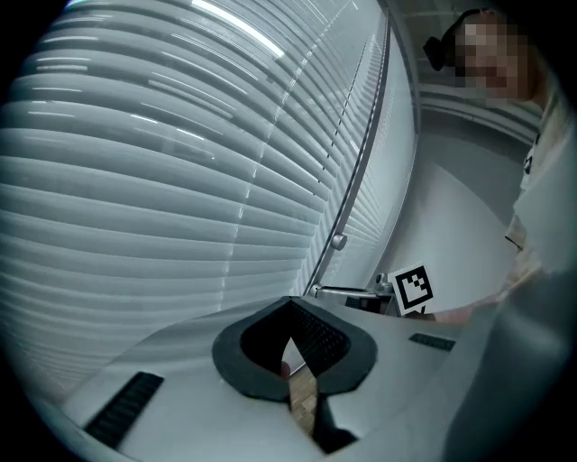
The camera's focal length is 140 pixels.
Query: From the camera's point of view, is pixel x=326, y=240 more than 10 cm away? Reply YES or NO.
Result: YES
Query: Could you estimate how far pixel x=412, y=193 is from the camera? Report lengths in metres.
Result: 1.140 m, roughly.
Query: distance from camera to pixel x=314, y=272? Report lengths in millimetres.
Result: Somewhere near 268 mm.
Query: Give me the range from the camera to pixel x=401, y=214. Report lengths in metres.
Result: That's 1.211 m.
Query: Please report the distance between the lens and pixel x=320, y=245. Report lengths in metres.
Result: The camera is 0.266 m from pixel x=320, y=245.
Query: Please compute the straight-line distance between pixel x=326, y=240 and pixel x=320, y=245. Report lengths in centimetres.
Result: roughly 1.8 cm
